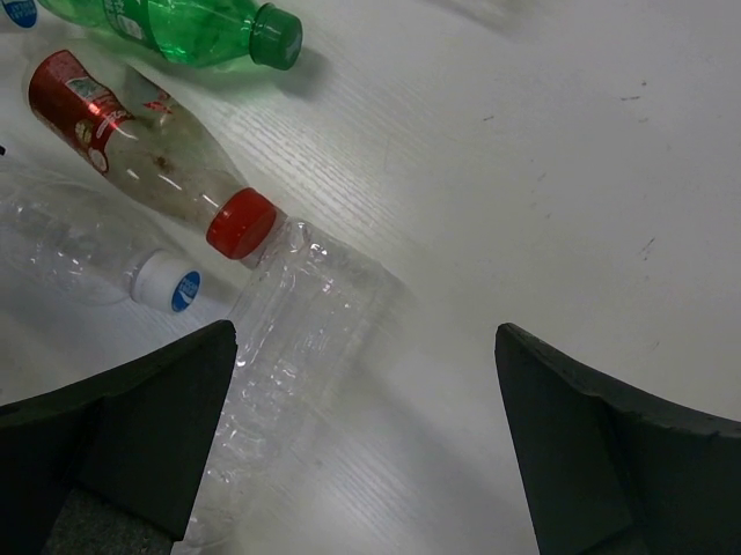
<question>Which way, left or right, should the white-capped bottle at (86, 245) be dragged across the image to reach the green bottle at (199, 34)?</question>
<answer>right</answer>
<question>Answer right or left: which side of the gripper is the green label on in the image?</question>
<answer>left</answer>
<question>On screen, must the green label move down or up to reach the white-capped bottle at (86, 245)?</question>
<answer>down</answer>
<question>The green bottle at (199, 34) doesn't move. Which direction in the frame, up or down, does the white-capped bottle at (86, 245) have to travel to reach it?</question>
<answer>up</answer>
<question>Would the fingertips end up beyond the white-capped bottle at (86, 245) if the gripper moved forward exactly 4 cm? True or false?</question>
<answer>false</answer>
